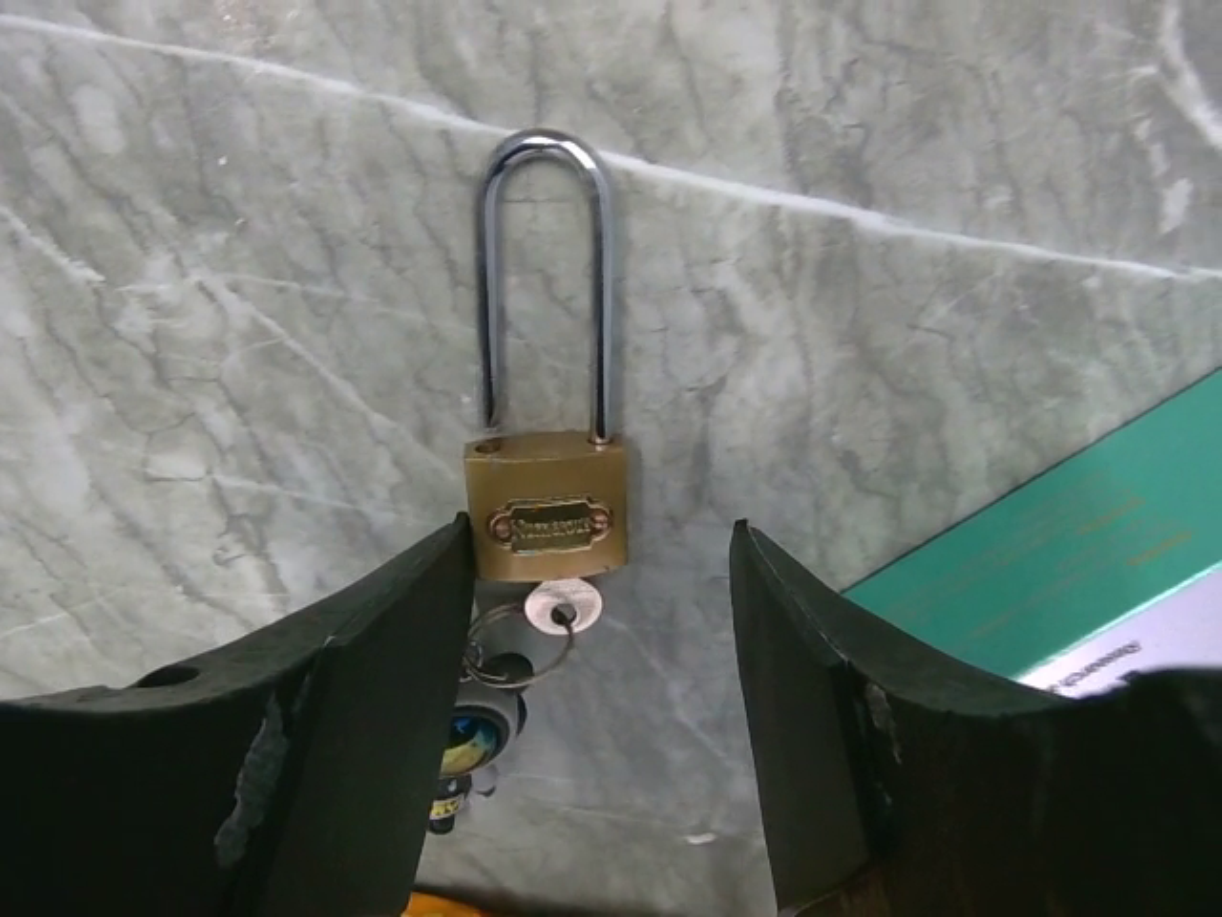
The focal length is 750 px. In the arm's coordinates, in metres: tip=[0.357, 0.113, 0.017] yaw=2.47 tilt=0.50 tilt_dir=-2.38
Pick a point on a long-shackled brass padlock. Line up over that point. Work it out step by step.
Long-shackled brass padlock: at (550, 520)
Going straight down, the gripper lands at: (598, 547)
Offset right in the image ≈ -0.009 m
Offset up in the image ≈ 0.010 m
Image right, in the arm's axes = (cos(yaw), sin(yaw)) = (cos(2.47), sin(2.47)) = (-0.783, 0.622)
Image up, in the arm's axes = (-sin(yaw), cos(yaw)) = (-0.622, -0.783)
Move = offset right · image right + offset up · image up = -0.009 · (-0.783, 0.622) + 0.010 · (-0.622, -0.783) = (0.001, -0.013) m
New position = tip + move = (0.357, 0.113) + (0.001, -0.013) = (0.358, 0.100) m
Length of the move = √(0.001² + (-0.013)²) = 0.013 m
Lined up already (within 0.02 m)? 0.013 < 0.02, so yes
